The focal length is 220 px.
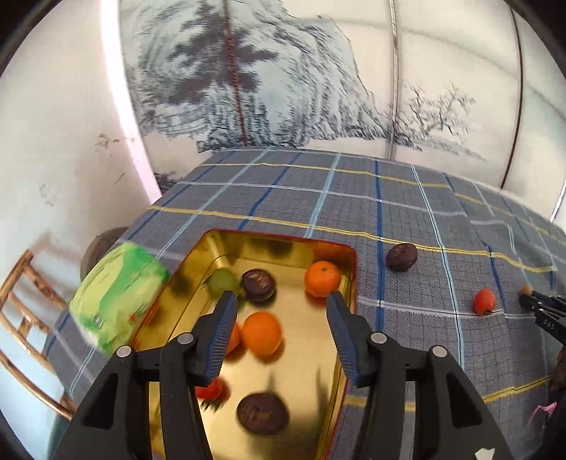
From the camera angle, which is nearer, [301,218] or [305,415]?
[305,415]

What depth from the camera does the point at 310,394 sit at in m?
0.155

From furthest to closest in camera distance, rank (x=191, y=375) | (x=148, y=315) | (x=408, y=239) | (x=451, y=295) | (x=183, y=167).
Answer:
(x=183, y=167), (x=408, y=239), (x=451, y=295), (x=148, y=315), (x=191, y=375)

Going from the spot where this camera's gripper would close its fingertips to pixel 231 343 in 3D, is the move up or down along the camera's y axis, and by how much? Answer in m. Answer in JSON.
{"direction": "down", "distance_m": 0.059}

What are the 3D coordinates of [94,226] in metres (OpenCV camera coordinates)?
(-0.781, -0.059, 0.663)

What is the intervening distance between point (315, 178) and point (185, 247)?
0.957 feet

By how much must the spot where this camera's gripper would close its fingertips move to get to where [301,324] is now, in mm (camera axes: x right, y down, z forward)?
(21, 50, 79)

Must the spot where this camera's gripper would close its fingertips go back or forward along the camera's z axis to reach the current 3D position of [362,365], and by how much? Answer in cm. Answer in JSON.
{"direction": "back", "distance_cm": 6.9}

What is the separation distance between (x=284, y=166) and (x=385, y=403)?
0.508 meters

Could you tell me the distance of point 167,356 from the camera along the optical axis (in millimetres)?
61

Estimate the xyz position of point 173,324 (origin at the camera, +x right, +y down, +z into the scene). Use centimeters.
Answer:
(-11.8, 9.1, 20.5)

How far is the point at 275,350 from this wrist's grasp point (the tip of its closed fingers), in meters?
0.079

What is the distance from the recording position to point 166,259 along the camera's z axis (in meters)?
0.293

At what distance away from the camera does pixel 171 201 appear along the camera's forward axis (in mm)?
423

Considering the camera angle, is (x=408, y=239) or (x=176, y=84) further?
(x=176, y=84)

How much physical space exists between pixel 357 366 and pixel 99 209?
1.019m

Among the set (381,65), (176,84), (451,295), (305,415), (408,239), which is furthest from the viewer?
(176,84)

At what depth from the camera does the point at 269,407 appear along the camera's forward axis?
0.128 metres

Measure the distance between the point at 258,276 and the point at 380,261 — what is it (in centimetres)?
15.7

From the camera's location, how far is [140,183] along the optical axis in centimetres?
87.8

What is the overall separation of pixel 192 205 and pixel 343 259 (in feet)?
1.016

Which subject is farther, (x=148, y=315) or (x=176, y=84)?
(x=176, y=84)

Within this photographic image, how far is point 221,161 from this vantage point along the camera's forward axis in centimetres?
57.0

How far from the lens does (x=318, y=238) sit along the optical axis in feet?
1.000

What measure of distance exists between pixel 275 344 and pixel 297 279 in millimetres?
93

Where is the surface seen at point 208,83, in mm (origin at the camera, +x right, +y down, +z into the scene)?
(-245, -522, 558)

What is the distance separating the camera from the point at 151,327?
17.0 centimetres
